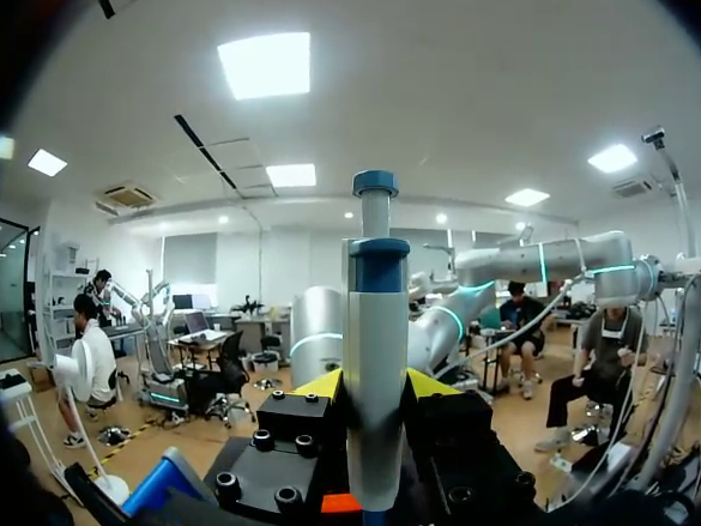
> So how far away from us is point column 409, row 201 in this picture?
3.97 m
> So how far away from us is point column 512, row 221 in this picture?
4.65 m
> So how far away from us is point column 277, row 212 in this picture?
4.23 m
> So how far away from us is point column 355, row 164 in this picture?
2.92 m
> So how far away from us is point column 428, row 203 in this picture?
4.00 m
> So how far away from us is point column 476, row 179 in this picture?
3.11 m
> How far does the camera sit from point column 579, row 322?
1.91 m
